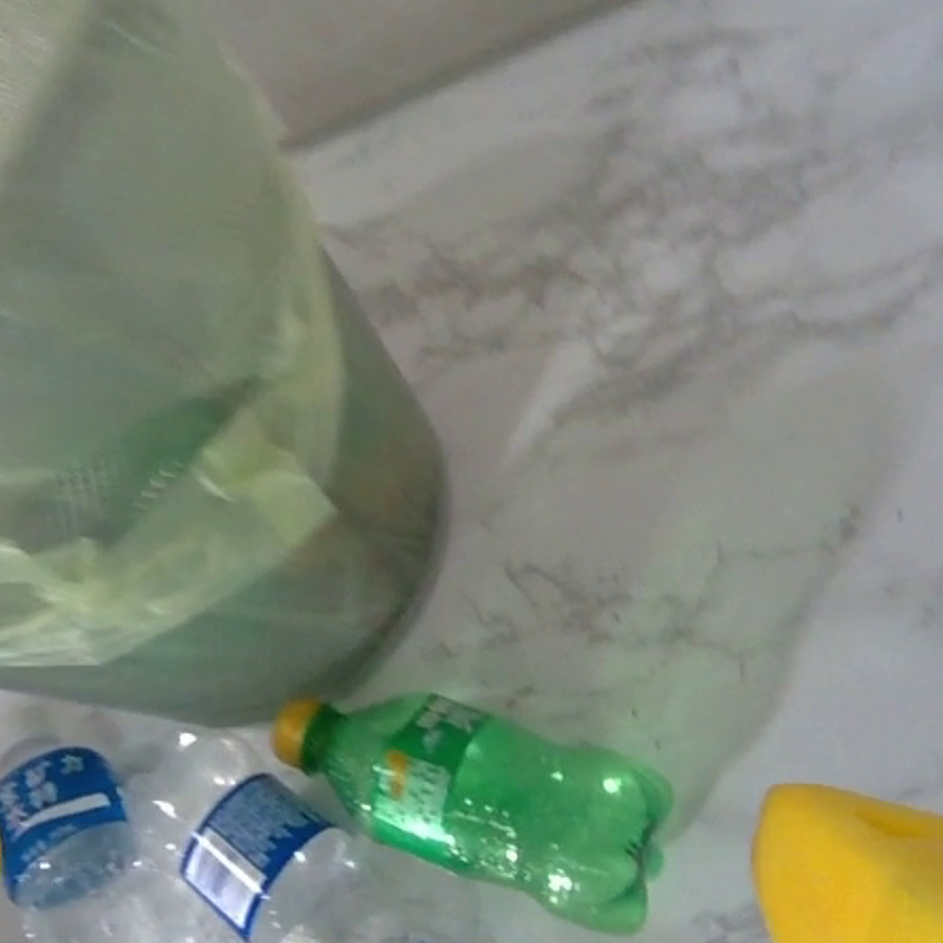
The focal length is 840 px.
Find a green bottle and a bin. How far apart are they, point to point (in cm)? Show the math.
Green bottle: pixel (509, 804), depth: about 29.6 cm
Bin: pixel (117, 475), depth: about 20.5 cm
Difference in the image plane: about 16.0 cm
Depth difference = 29.6 - 20.5 = 9.1 cm
Total distance = sqrt(difference in the image plane^2 + depth difference^2) = sqrt(16.0^2 + 9.1^2) = 18.4 cm
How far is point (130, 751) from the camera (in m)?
0.44
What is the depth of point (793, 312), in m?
0.38
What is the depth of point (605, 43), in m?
0.49
